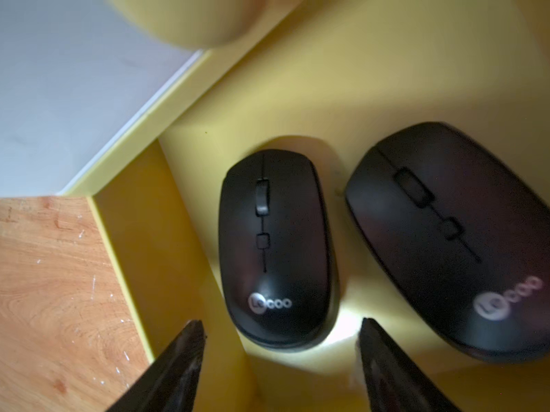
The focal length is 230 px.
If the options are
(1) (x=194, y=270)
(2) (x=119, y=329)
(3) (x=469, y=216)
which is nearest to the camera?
(3) (x=469, y=216)

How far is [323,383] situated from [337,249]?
75 mm

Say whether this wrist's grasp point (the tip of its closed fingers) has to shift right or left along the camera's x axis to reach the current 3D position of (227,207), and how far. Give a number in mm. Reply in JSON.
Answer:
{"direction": "left", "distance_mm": 28}

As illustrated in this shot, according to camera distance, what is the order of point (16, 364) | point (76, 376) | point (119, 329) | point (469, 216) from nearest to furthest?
point (469, 216) < point (119, 329) < point (76, 376) < point (16, 364)

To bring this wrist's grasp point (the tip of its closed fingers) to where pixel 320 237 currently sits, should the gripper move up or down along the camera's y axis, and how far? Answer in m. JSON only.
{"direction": "up", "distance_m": 0.036}

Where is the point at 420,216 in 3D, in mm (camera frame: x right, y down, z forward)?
(56, 4, 87)

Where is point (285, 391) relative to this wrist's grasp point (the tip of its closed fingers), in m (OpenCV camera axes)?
(0.002, 0.058, 0.049)

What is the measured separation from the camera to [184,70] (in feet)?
0.229

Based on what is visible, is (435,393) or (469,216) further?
(469,216)

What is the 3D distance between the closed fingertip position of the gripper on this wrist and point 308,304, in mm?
14

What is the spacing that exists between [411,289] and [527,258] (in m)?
0.037

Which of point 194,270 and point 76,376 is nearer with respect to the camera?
point 194,270

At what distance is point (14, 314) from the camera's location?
0.251 m

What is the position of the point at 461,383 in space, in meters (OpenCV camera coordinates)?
(0.089, 0.079, 0.108)

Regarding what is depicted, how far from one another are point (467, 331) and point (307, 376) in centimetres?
9.4

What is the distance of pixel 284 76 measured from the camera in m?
0.131

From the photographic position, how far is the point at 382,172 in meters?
0.096

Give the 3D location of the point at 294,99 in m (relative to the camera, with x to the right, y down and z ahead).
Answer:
(0.011, -0.057, 0.130)

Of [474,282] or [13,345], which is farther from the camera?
[13,345]

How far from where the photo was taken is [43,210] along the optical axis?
0.225m

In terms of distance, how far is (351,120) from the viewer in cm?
12.1

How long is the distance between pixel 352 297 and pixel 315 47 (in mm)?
130

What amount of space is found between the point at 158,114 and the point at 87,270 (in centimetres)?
19.3

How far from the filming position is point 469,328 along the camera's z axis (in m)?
0.080

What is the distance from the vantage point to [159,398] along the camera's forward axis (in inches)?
2.57

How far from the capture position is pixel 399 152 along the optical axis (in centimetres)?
9.4

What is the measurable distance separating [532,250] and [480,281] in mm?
18
